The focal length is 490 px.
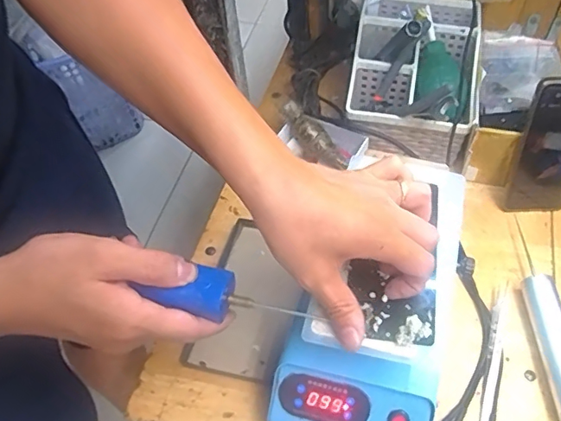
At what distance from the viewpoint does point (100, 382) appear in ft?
2.936

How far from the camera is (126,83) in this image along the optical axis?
13.49 inches

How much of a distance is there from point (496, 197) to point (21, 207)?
20.72 inches

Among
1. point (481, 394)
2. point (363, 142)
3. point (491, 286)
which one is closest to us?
point (481, 394)

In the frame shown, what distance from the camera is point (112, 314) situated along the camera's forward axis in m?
0.323

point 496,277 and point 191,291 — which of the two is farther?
point 496,277

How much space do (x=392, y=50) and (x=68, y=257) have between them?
41.7 centimetres

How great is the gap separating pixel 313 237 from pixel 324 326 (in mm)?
75

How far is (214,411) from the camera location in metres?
0.455

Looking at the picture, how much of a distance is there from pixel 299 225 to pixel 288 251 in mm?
21

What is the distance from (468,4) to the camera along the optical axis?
2.025 feet

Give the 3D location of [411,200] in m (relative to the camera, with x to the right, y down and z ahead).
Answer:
(0.100, -0.007, 0.363)

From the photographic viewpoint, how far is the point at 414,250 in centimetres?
33.6

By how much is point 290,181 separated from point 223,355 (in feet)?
0.746

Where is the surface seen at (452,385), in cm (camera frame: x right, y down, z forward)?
(16.2, 16.5, 43.7)

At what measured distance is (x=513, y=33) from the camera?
0.597 meters

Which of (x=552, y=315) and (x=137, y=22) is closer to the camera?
(x=137, y=22)

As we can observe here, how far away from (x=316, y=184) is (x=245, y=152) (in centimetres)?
5.3

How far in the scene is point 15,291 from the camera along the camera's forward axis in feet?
1.039

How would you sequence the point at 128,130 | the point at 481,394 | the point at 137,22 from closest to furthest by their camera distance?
the point at 137,22
the point at 481,394
the point at 128,130

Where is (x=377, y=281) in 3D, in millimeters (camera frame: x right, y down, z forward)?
(76, 56, 373)

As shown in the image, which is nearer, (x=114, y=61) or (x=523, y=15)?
(x=114, y=61)

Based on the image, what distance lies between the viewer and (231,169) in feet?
1.087
